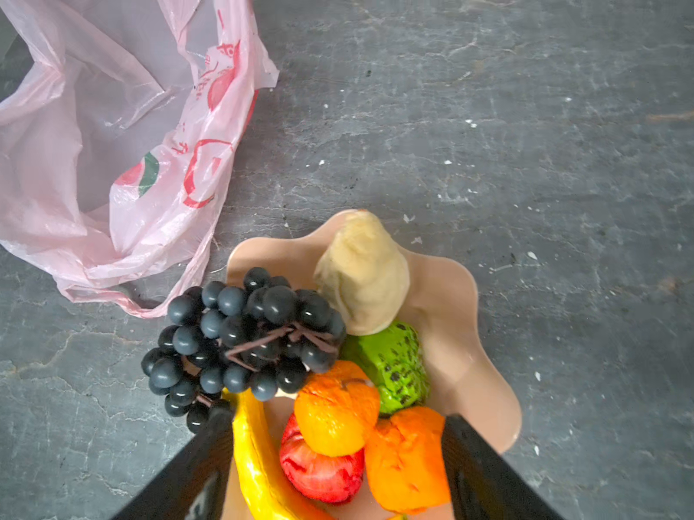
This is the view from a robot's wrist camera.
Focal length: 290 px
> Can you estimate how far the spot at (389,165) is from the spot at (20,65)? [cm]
52.4 cm
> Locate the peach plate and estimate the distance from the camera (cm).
(460,324), 23.3 cm
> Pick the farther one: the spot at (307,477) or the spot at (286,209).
the spot at (286,209)
